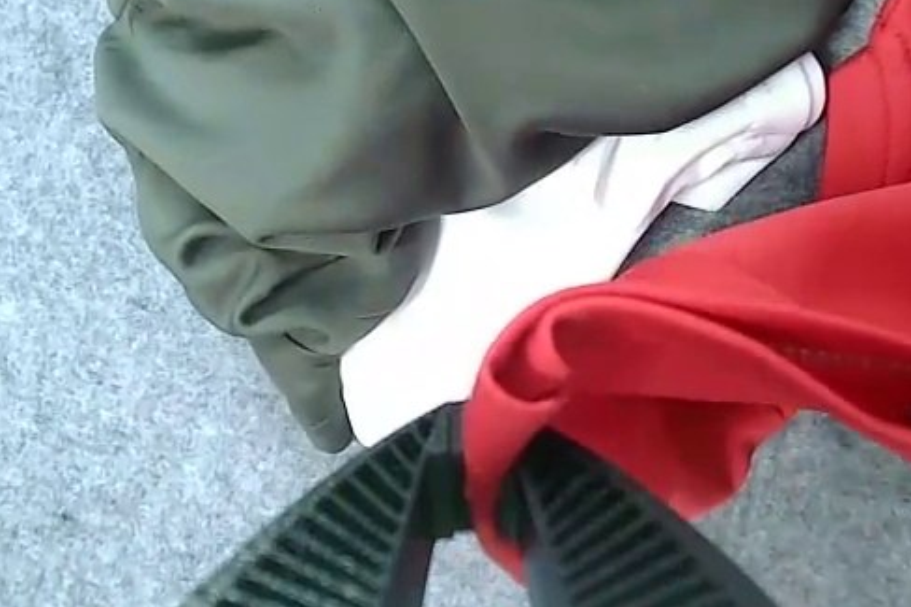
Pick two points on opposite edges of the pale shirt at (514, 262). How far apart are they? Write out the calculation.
True size: about 13.5 cm
Endpoints: (344, 390), (725, 105)
Size in pixels = sqrt((725 - 344)^2 + (390 - 105)^2) = 476 px
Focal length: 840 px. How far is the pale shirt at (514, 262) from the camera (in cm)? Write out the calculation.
Distance from the camera = focal length * true size / size in pixels = 840 * 13.5 / 476 = 23.8 cm
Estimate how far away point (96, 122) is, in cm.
30.9
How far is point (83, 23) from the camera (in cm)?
31.2
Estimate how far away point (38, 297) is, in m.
0.310
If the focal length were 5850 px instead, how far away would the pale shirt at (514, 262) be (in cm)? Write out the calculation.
Distance from the camera = focal length * true size / size in pixels = 5850 * 13.5 / 476 = 165.9 cm
